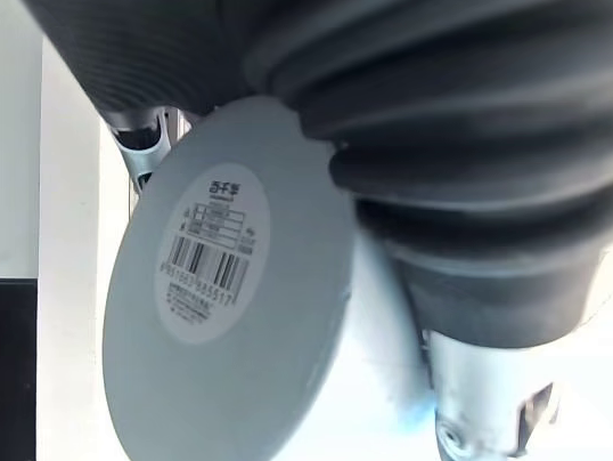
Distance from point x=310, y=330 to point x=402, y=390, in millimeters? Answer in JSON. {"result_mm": 28}
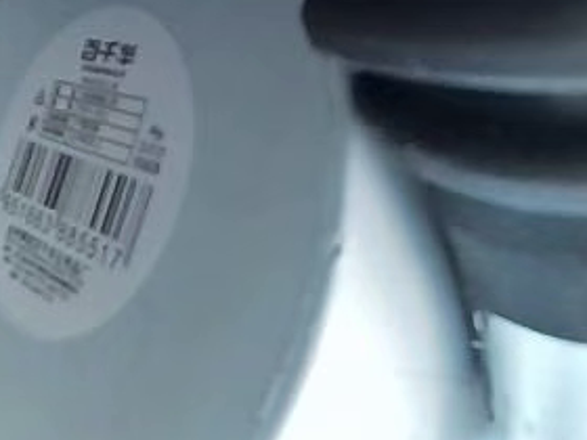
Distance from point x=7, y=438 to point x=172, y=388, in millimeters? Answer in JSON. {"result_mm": 27}
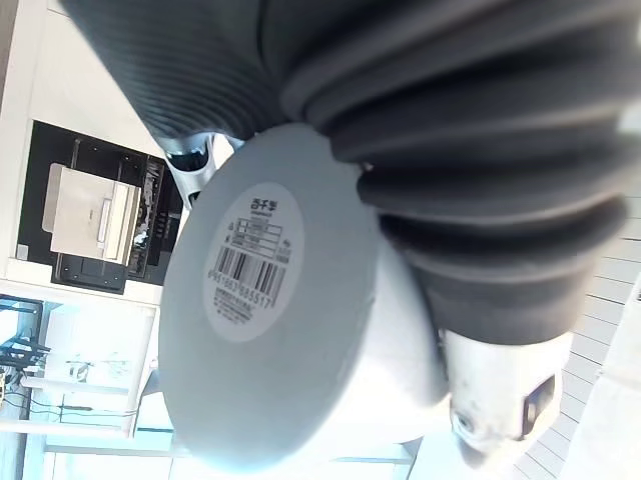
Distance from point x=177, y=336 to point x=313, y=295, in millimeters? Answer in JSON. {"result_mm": 58}
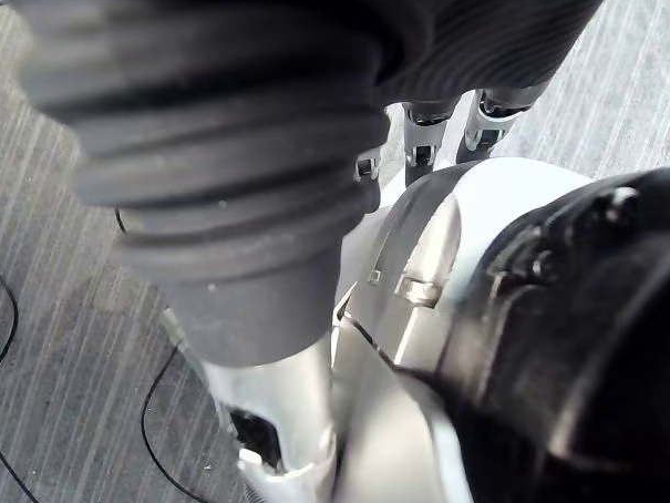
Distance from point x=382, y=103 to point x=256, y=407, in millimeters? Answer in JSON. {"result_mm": 72}
